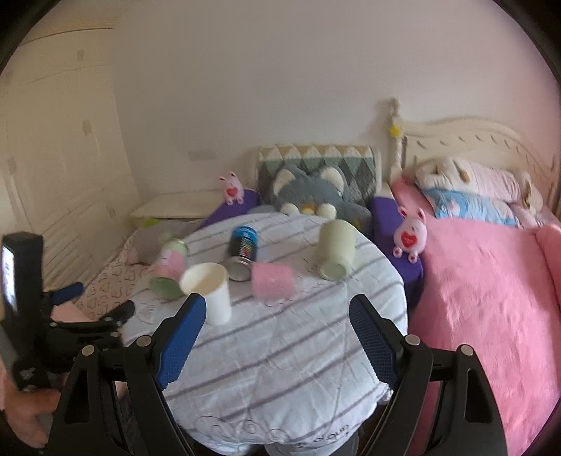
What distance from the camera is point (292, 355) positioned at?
0.268m

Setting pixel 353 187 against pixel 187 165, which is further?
pixel 187 165

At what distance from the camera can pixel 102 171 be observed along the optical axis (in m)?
1.407

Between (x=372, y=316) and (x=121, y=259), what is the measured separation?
1.649 meters

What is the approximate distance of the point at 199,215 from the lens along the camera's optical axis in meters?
1.281

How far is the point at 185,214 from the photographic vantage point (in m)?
1.316

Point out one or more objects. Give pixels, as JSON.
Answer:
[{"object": "pink bed", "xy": [491, 298]}]

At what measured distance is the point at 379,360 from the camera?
7.2cm

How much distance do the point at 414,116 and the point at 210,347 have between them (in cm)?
138.8

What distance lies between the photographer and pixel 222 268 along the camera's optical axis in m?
0.315

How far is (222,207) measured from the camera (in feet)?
3.466

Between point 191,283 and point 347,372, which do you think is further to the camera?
point 191,283

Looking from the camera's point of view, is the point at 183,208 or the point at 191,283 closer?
the point at 191,283

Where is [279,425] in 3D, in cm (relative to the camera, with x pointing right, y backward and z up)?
(0.4, -18.6, -21.8)

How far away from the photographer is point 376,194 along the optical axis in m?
1.003

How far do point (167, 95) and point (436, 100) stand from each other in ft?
6.046

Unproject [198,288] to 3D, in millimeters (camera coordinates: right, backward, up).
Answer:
(-111, -290, -68)

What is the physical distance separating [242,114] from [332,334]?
1.358 meters
